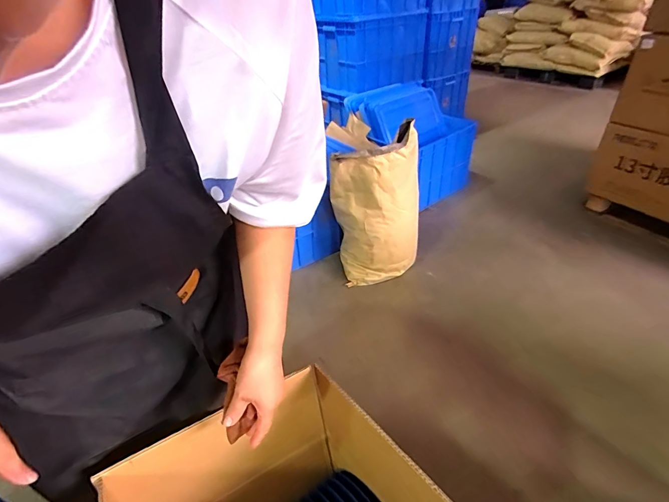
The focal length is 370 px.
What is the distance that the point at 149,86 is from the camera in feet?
0.675

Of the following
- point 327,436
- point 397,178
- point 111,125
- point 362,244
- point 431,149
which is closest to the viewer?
point 111,125

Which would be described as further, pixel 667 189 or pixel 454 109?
pixel 454 109

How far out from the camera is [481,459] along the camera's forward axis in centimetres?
98.0

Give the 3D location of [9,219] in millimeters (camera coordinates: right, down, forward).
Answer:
(-196, -19, 221)

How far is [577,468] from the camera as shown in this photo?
958 mm

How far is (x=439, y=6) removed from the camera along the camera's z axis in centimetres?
208.9

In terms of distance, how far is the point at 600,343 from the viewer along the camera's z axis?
4.830 ft

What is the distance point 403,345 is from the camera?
4.296 feet

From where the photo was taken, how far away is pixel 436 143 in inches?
77.13

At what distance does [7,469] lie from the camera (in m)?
0.444

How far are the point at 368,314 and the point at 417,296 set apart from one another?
23.3 cm

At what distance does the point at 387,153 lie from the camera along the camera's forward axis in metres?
1.280

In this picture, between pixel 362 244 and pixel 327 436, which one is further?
pixel 362 244

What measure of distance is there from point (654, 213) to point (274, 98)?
6.045 feet

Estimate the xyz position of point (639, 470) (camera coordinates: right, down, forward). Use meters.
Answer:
(0.752, 0.540, 0.903)

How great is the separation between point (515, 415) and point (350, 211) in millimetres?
864

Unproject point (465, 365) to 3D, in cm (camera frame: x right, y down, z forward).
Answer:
(44.2, 38.5, 123.0)

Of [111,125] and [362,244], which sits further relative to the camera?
[362,244]

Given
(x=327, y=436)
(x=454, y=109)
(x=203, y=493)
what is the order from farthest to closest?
(x=454, y=109) > (x=327, y=436) > (x=203, y=493)

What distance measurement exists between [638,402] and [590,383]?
14.0cm

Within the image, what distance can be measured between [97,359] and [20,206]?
0.339 metres

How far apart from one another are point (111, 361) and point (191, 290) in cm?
15.1
